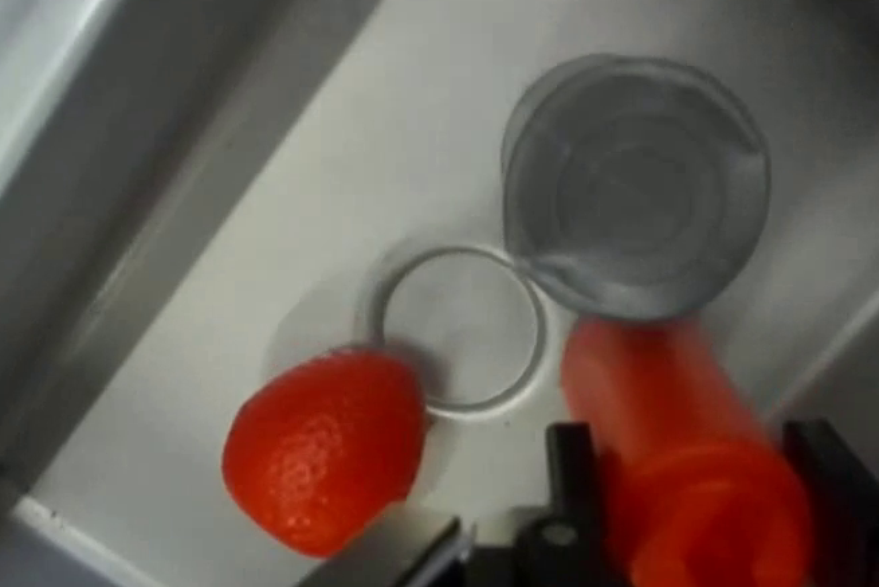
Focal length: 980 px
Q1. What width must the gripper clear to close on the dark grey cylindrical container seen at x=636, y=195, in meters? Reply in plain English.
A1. A grasp on the dark grey cylindrical container seen at x=636, y=195 requires a jaw opening of about 0.041m.

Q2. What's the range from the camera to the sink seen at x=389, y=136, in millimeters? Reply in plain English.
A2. The depth of the sink seen at x=389, y=136 is 213mm.

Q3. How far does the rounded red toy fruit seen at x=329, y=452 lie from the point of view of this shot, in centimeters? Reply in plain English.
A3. The rounded red toy fruit seen at x=329, y=452 appears at a camera distance of 20.4cm.

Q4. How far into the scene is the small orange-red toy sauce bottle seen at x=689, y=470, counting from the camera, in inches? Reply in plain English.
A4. The distance from the camera to the small orange-red toy sauce bottle seen at x=689, y=470 is 5.7in.

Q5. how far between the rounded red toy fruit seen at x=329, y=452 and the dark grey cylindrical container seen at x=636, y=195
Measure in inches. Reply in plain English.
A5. The actual distance between the rounded red toy fruit seen at x=329, y=452 and the dark grey cylindrical container seen at x=636, y=195 is close to 3.5in.

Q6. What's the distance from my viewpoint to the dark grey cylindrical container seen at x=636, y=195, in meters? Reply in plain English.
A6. The camera is separated from the dark grey cylindrical container seen at x=636, y=195 by 0.150m.

